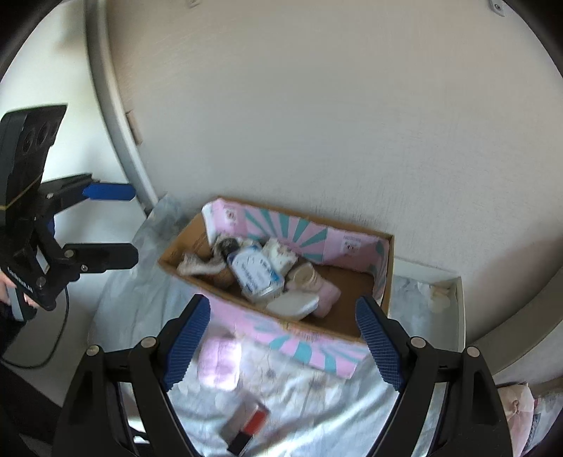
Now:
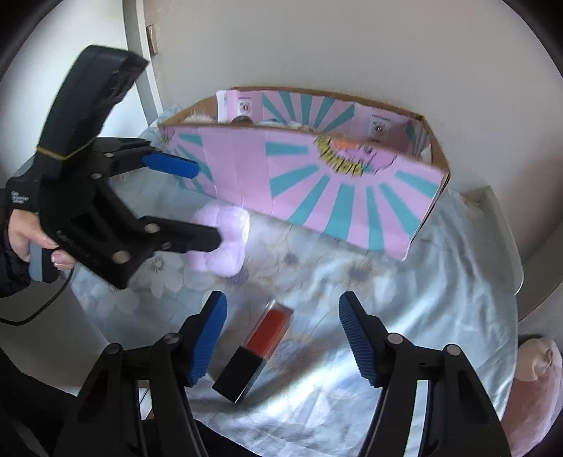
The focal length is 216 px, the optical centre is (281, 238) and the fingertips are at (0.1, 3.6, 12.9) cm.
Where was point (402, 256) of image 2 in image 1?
[348, 375]
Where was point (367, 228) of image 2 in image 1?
[322, 359]
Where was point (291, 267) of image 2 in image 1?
[270, 379]
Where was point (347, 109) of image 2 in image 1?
[320, 231]
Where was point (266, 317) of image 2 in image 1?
[254, 415]
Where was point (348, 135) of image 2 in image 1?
[322, 254]
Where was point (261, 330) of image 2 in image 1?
[252, 421]
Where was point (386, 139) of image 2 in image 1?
[358, 254]
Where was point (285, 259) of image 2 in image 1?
[267, 373]
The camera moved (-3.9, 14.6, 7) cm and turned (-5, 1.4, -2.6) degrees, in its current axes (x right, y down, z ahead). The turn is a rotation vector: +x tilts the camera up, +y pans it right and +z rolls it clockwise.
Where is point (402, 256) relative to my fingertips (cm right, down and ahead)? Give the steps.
Same point in image 1: (348, 375)
Lens distortion: too large to triangulate
Depth ≈ 18.4 cm
Right of the camera ≈ 11.6 cm
Down from the camera ≈ 1.8 cm
From the fingertips = (right, down, depth) − fingertips = (11.6, 1.8, 18.4) − (0.1, 3.6, 12.9) = (11.5, -1.8, 5.5) cm
If I closed now, would that point be between the fingertips? no
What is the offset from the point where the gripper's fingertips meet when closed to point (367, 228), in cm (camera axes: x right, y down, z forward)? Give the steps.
Same point in image 1: (322, 359)
Lens distortion: too large to triangulate
Depth ≈ 18.9 cm
Right of the camera ≈ 7.9 cm
Down from the camera ≈ -0.9 cm
From the fingertips = (right, down, depth) − fingertips = (7.9, -0.9, 18.9) − (0.1, 3.6, 12.9) = (7.8, -4.5, 6.0) cm
If I closed now, would that point be between the fingertips? no
